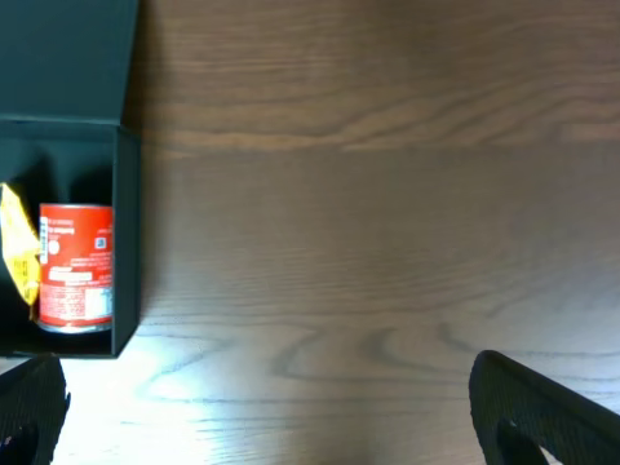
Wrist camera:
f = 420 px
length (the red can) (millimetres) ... 100
